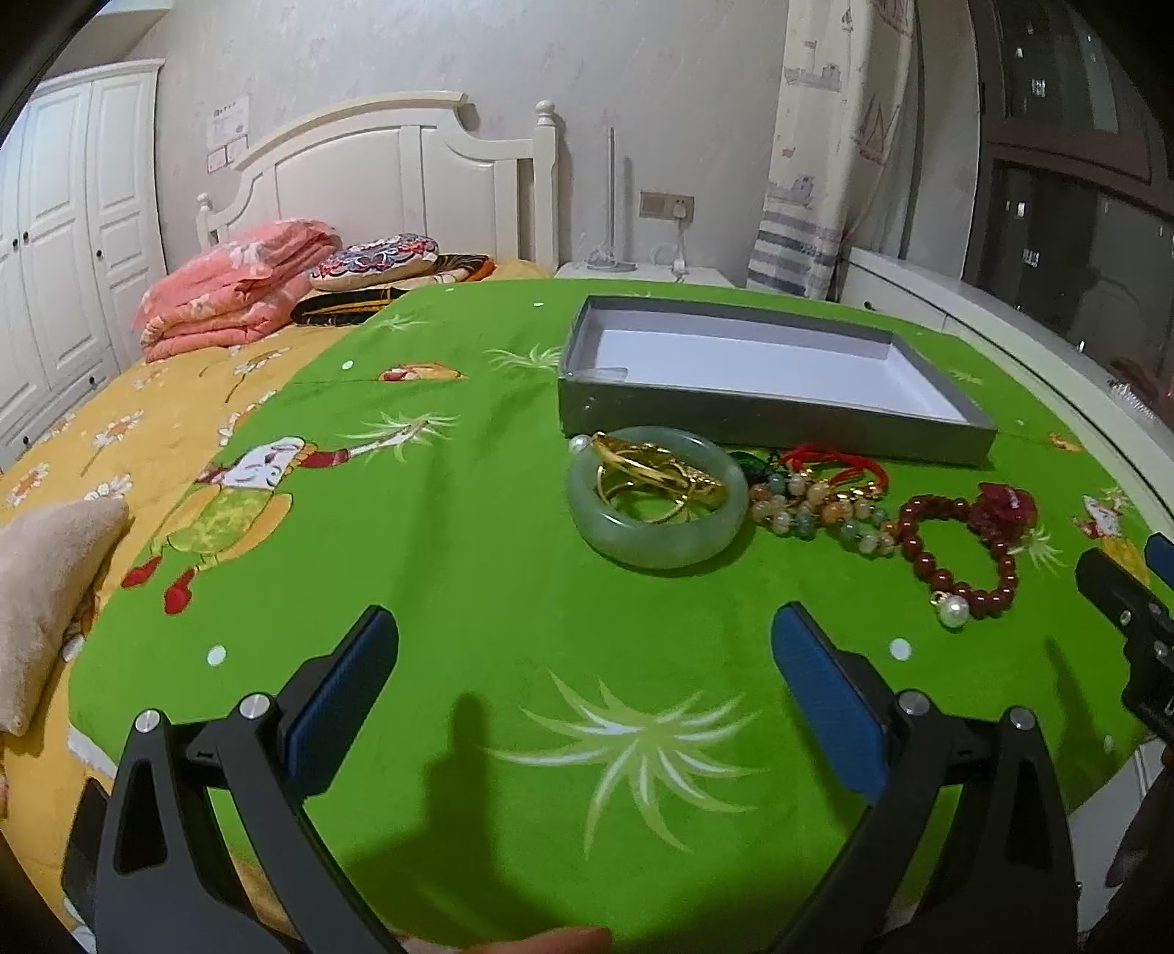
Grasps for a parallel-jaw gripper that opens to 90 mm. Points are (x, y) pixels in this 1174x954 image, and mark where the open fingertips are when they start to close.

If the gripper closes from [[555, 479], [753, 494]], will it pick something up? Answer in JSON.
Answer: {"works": true}

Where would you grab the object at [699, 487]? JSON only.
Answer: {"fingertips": [[553, 486], [757, 512]]}

